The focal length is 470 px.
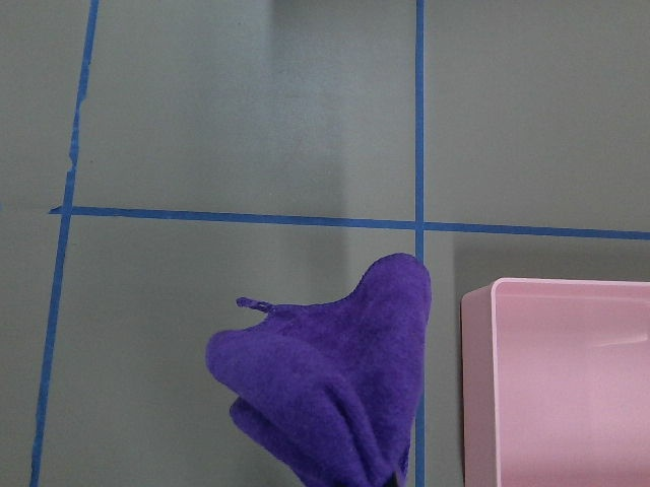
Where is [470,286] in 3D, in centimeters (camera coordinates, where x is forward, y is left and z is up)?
(55.4, -17.0, -5.3)

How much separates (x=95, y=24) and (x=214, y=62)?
0.488 feet

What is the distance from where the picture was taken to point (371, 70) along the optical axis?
0.586 meters

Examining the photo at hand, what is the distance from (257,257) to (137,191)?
156 millimetres

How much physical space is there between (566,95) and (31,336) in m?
0.697

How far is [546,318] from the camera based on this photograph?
0.550m

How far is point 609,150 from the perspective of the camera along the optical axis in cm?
59.8

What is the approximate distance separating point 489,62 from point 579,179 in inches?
7.37

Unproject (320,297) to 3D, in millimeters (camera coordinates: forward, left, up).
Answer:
(537, 7, -64)

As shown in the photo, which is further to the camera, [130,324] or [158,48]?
[158,48]

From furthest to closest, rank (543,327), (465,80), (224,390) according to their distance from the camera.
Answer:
(465,80), (543,327), (224,390)

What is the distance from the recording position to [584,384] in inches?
21.29

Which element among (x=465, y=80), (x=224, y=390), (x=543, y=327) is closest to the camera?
(x=224, y=390)

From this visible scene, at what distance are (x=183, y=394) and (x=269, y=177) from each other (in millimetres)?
261

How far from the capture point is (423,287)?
0.300m

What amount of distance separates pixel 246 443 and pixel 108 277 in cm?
23.7

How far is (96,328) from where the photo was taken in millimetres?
510

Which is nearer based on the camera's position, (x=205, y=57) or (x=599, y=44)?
(x=205, y=57)

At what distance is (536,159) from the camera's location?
1.927 ft

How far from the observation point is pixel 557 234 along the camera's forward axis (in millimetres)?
573

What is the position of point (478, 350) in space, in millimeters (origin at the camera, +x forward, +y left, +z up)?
(482, -156, -111)

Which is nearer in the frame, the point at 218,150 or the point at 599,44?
the point at 218,150

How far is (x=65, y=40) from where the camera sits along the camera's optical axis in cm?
55.7
